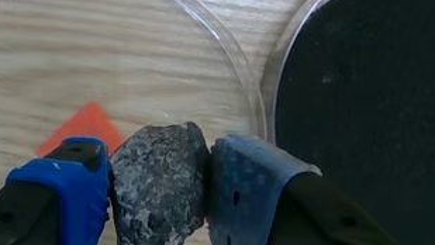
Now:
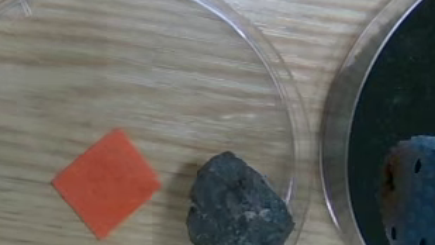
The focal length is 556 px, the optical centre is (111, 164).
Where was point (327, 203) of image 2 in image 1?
hidden
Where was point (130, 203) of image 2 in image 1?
hidden
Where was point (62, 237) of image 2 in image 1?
hidden
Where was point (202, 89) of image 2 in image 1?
[150, 71]
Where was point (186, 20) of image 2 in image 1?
[134, 11]
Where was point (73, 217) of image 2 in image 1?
hidden
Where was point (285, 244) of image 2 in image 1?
hidden
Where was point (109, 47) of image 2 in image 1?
[67, 35]
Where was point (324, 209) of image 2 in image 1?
hidden
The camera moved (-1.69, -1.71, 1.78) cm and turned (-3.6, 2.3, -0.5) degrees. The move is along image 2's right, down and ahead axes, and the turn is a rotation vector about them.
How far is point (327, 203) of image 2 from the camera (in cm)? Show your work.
Same point in image 1: hidden, so can't triangulate
Estimated depth ~ 14.4 cm
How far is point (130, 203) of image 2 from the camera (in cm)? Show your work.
Same point in image 1: hidden, so can't triangulate
Estimated depth ~ 13.8 cm
